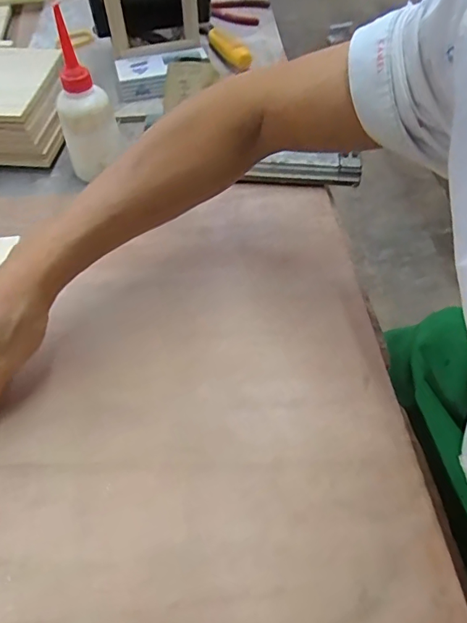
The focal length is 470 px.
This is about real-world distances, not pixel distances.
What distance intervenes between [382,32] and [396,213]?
138.0 cm

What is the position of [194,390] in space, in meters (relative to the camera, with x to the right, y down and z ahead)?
(-0.031, 0.063, 0.376)

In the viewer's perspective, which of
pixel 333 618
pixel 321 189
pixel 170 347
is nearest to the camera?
pixel 333 618

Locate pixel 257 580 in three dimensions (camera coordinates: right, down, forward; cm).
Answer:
(1.5, 16.6, 29.2)

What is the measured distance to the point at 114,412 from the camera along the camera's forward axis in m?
0.36

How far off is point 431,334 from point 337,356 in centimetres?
11.7

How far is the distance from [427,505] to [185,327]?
231 mm

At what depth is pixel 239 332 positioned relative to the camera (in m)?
0.41

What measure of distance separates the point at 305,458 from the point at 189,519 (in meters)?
0.09

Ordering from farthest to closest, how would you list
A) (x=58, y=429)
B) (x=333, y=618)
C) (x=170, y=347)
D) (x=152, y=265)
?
(x=152, y=265) → (x=170, y=347) → (x=58, y=429) → (x=333, y=618)

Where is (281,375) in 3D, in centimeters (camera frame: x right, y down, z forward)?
(3.9, 5.2, 38.1)

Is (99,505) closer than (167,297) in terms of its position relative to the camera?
Yes

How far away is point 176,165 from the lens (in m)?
0.35

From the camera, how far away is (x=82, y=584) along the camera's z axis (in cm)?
29.1

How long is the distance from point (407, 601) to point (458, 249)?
8.32 inches

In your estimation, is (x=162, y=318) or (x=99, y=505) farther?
(x=162, y=318)

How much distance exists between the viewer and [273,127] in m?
0.34

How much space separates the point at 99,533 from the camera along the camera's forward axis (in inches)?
12.10

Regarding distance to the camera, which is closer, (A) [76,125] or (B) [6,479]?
(B) [6,479]

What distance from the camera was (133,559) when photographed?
29.9 cm

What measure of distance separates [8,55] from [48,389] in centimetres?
44.8

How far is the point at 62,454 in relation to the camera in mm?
341

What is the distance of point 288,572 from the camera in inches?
11.55
